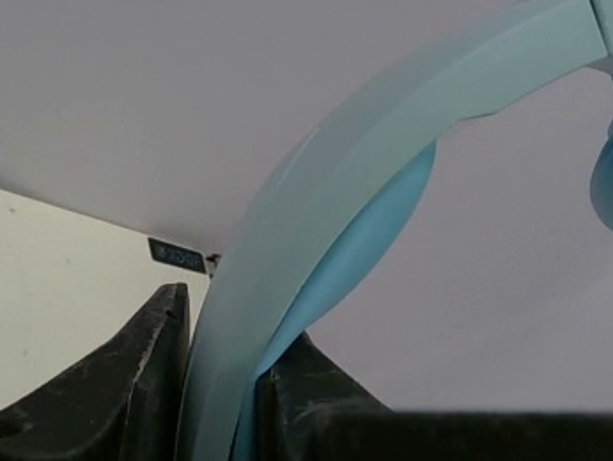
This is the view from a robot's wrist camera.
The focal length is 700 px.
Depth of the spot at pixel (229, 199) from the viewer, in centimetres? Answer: 87.2 centimetres
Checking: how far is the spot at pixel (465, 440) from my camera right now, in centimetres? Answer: 3.4 centimetres
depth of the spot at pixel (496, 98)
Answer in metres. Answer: 0.103 metres
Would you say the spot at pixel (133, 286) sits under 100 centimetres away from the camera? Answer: Yes
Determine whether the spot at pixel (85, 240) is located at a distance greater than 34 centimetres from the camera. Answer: Yes
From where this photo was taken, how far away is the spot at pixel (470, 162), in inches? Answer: 34.5 inches
